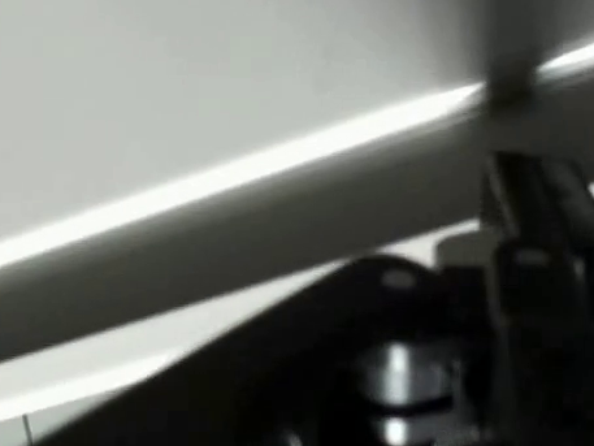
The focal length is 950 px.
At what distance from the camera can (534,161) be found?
0.16 metres

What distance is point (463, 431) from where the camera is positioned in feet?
0.42

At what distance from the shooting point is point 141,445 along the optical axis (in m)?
0.09

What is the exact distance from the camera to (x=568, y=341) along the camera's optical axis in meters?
0.10

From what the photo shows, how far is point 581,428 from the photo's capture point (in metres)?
0.09

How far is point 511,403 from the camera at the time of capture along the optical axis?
9.2 cm

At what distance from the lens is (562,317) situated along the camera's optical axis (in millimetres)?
107

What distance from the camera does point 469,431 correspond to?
0.13m

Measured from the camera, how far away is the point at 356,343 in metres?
0.11

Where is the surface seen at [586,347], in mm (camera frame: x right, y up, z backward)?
(30, -13, -100)
